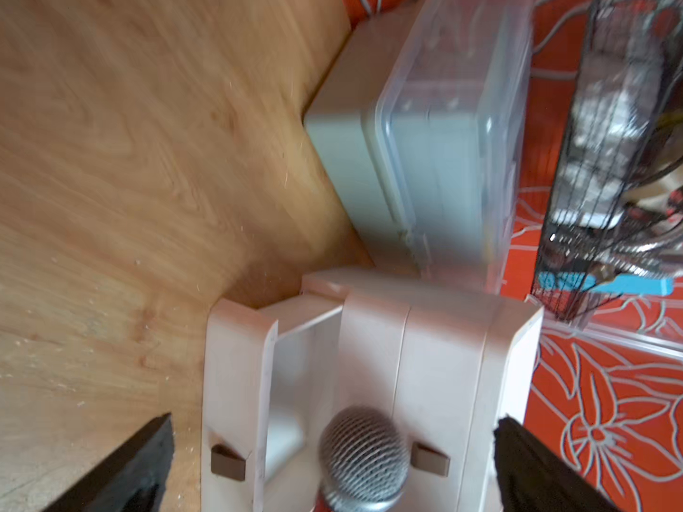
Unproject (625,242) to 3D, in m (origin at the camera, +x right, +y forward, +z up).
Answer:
(0.325, 0.380, 0.014)

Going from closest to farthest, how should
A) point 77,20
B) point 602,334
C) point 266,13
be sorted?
point 77,20, point 266,13, point 602,334

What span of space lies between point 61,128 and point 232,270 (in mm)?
171

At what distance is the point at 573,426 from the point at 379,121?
2.881ft

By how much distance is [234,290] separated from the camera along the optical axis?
327 millimetres

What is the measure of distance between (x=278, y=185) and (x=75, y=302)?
0.691 ft

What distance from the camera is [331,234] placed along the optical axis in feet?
1.526

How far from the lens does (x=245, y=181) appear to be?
315mm

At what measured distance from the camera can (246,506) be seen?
28.5cm

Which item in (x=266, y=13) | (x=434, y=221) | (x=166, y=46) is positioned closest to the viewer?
(x=166, y=46)

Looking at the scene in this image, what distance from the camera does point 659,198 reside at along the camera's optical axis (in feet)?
1.073

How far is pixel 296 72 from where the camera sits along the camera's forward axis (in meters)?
0.351

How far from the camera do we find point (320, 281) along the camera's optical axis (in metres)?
0.409

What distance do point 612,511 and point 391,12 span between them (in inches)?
17.85

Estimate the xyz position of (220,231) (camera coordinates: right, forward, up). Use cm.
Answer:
(-11.6, 29.9, 2.2)

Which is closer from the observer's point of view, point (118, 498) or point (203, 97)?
point (118, 498)

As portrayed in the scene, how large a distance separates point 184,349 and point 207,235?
0.328 ft

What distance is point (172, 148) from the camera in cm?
24.6

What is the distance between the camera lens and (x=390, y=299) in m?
0.360

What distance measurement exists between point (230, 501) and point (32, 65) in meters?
0.349

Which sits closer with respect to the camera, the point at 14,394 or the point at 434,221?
the point at 14,394

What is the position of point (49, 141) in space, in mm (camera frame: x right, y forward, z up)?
(-175, 181, 64)

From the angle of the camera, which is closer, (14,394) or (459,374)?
(14,394)
